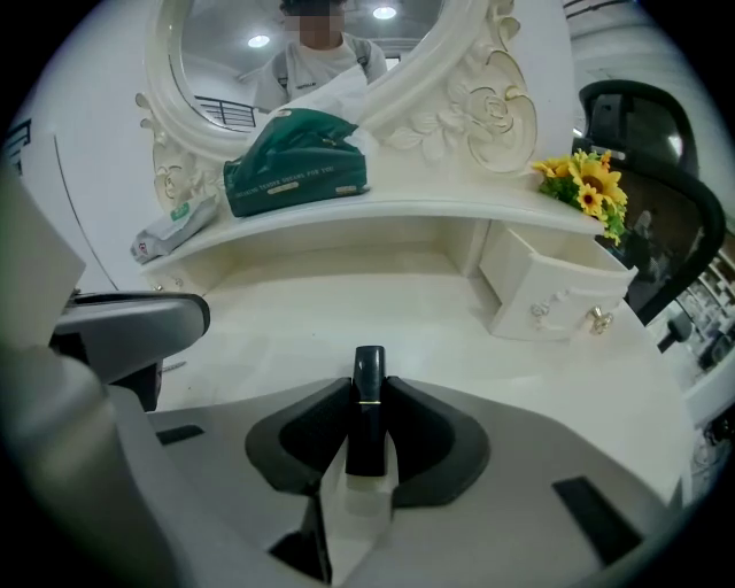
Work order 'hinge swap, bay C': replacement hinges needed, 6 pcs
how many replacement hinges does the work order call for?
It calls for 6 pcs.

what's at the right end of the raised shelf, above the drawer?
It's a small bunch of yellow flowers that look like sunflowers.

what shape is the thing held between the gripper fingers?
a slim, upright tube

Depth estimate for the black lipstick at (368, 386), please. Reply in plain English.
Looks like 103 millimeters.

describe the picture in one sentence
A gripper holds a small black tube with a gold band over a white vanity table that has an ornate mirror, a green pack of tissues, an open drawer and some yellow flowers.

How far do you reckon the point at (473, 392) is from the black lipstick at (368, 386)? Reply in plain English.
My estimate is 72 millimeters.

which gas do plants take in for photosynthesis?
carbon dioxide

